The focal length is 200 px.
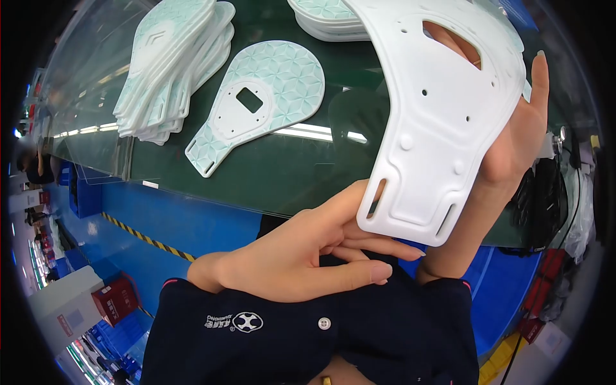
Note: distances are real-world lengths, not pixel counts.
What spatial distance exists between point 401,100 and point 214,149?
27.6cm

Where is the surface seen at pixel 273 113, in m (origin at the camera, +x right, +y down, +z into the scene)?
(-0.053, -0.120, 0.270)

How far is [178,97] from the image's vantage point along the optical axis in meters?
0.230

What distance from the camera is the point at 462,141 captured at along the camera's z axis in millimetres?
91

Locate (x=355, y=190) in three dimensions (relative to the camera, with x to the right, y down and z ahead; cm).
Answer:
(2.7, -0.3, 11.3)

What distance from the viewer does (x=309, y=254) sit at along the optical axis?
111 millimetres

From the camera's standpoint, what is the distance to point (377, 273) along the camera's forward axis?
11.0cm

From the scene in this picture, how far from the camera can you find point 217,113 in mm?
273

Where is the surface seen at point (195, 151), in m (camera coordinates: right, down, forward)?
(-0.188, -0.073, 0.281)

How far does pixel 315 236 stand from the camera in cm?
10.9

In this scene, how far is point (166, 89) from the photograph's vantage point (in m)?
0.200

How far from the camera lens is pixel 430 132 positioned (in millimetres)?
92

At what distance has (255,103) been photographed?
10.60 inches
